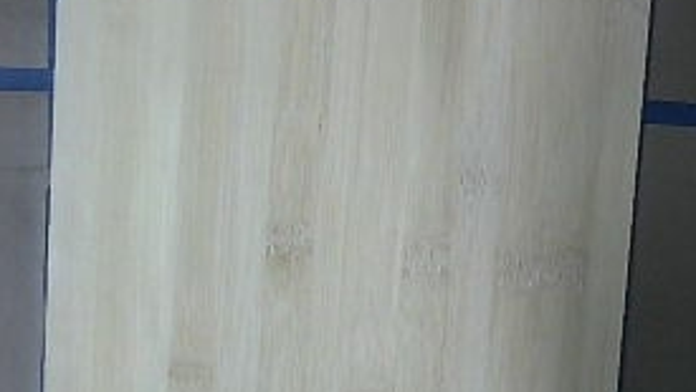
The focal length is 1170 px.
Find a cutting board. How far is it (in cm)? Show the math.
Location: (350, 92)
Edges: (51, 232), (625, 270)
Size in the image = sqrt((625 - 51)^2 + (270 - 232)^2) = 575 px
True size: about 24.2 cm
Depth = focal length * true size / size in the image = 1170 * 24.2 / 575 = 49.2 cm
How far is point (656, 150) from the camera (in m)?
0.491
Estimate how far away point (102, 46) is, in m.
0.487
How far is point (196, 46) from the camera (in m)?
0.486
